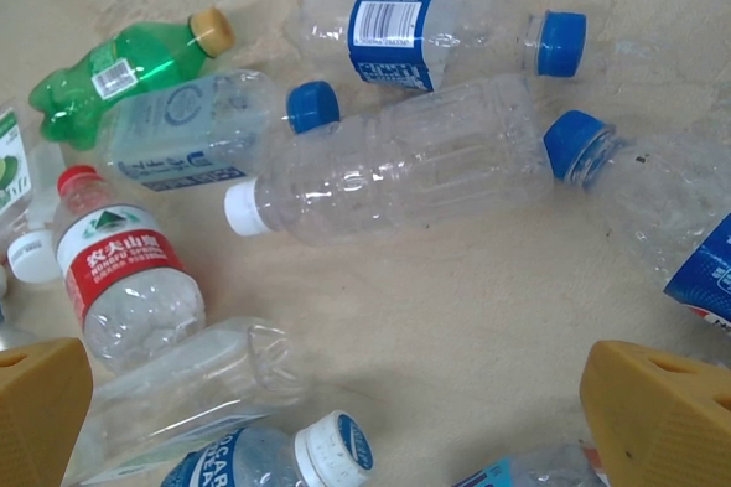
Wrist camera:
With respect to the gripper's fingertips, which is farther: the white cap at x=242, y=213 or the yellow cap at x=212, y=29?
The yellow cap.
Of the blue-labelled bottle at x=660, y=186 and the green bottle at x=154, y=56, which one is closer to the gripper's fingertips?
The blue-labelled bottle.
